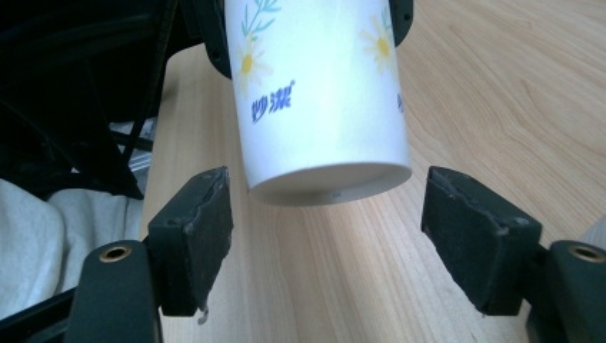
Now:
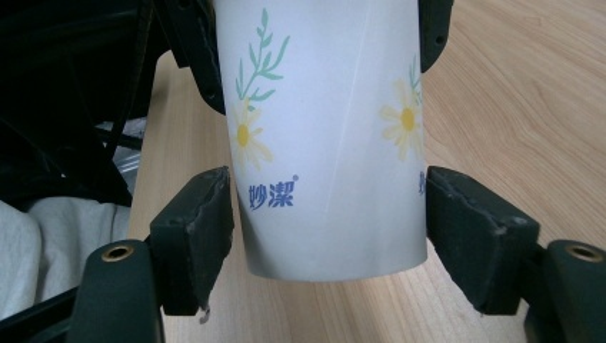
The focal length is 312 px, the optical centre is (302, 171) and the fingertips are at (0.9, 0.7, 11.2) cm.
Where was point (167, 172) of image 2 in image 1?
[179, 164]
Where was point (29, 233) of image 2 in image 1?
[53, 220]
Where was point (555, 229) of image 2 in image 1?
[537, 215]
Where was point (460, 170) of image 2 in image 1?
[457, 167]
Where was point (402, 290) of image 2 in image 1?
[395, 268]
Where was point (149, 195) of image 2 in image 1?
[161, 185]
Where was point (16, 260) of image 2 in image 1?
[43, 245]
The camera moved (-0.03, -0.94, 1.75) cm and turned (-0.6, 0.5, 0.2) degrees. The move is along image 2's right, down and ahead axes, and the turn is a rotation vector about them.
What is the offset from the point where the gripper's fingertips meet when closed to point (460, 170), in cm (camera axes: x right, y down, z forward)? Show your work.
In image 1: (457, 167)
Lens distortion: small
With the camera's turn undone = (457, 167) rotated by (0.6, -0.5, -0.2) degrees = (454, 163)
Disparity in y = 163 - 170 = -7 px, too small to triangulate
Depth by eye: about 21.4 cm
Right of the camera = (x - centre x) * depth / focal length = (460 - 302) * 21.4 / 312 = 10.8 cm
Down from the camera = (y - centre y) * depth / focal length = (170 - 171) * 21.4 / 312 = -0.1 cm
Offset = (right, down, depth) - fingertips = (10.8, -0.1, 21.4) - (0.9, 0.7, 11.2) = (9.9, -0.8, 10.2) cm
Between the fingers? no
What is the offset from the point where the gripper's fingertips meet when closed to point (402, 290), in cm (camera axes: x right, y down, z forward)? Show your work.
In image 1: (395, 268)
Lens distortion: small
With the camera's turn undone = (395, 268) rotated by (0.6, -0.5, -0.2) degrees = (392, 264)
Disparity in y = 264 - 290 = -26 px
Pixels from centre = 264 - 171 = 93 px
Depth = (focal length * move down - pixels from centre * move ahead) / disparity = (312 * (-0.94) - 93 * 1.75) / (-26) = (-293.28 - 162.75) / (-26) = -456.03 / (-26) = 17.5 cm
Right of the camera = (x - centre x) * depth / focal length = (402 - 302) * 17.5 / 312 = 5.6 cm
Down from the camera = (y - centre y) * depth / focal length = (290 - 171) * 17.5 / 312 = 6.7 cm
Offset = (right, down, depth) - fingertips = (5.6, 6.7, 17.5) - (0.9, 0.7, 11.2) = (4.7, 6.0, 6.3) cm
Between the fingers? no
